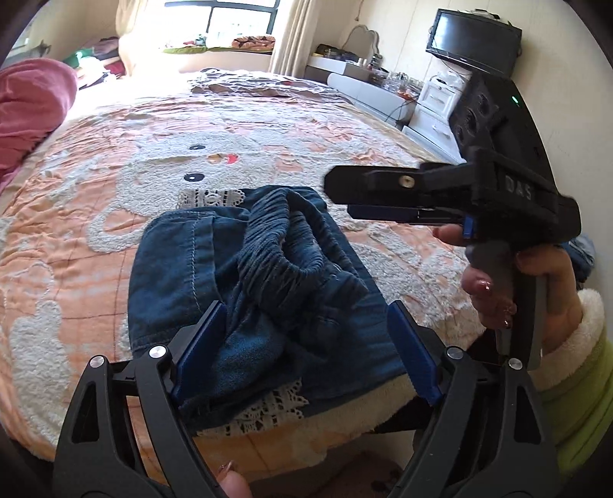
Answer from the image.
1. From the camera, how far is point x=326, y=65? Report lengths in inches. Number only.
78.7
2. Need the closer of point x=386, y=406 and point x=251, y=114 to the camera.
point x=386, y=406
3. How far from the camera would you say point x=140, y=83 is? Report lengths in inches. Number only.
34.0
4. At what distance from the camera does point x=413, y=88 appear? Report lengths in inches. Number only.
54.4
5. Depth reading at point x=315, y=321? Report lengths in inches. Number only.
5.0
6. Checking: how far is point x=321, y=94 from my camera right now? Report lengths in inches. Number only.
36.3
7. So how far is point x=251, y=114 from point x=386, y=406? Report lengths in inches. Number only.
26.0
